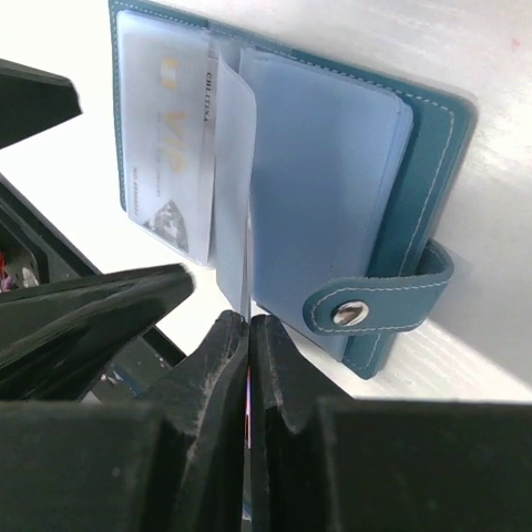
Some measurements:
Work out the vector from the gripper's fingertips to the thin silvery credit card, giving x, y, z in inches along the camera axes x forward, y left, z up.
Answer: [0.9, 1.2, 3.7]
